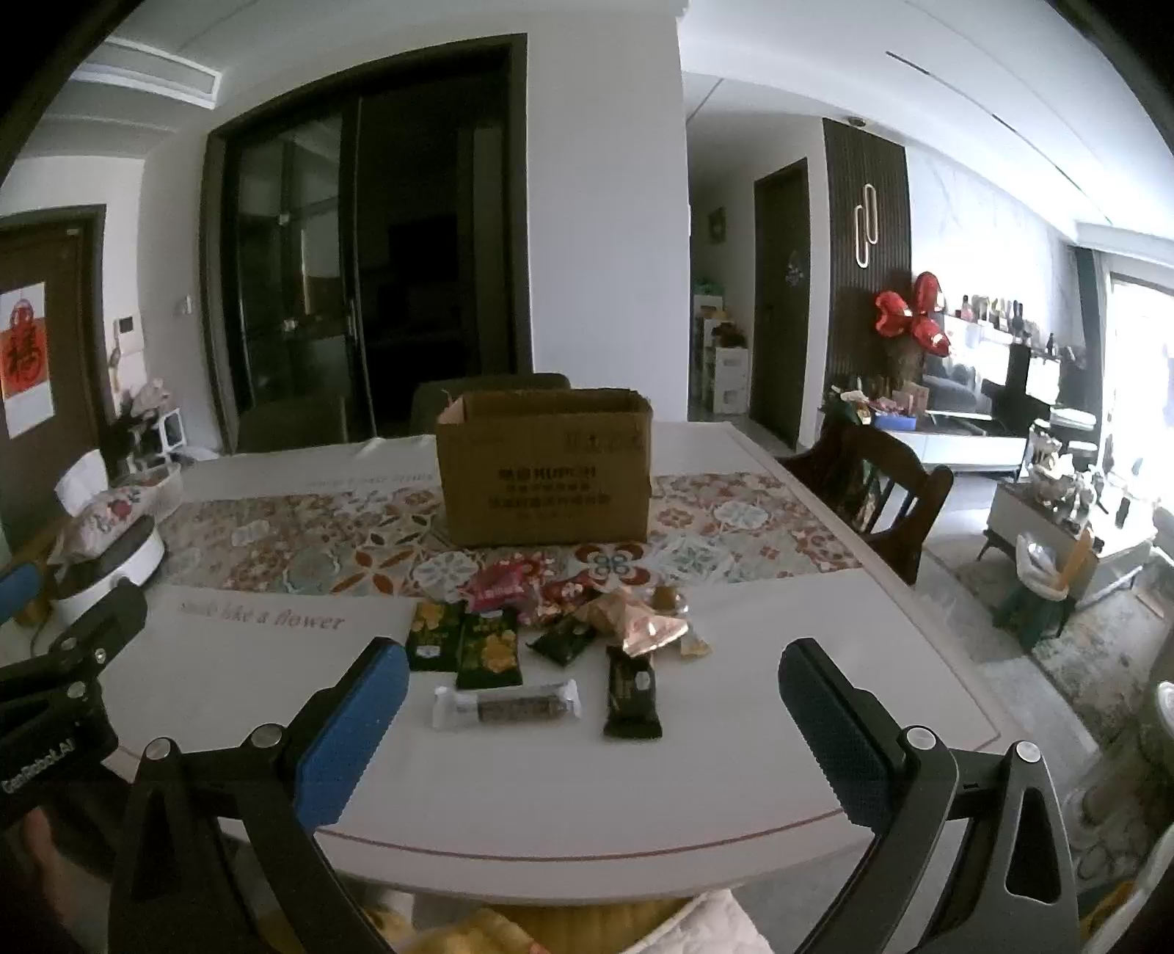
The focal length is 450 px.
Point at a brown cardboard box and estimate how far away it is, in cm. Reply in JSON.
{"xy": [532, 465], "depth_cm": 47.3}
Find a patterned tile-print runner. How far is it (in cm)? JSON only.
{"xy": [715, 528], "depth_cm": 55.3}
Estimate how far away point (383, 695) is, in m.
0.091
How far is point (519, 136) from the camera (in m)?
1.234
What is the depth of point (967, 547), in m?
1.809
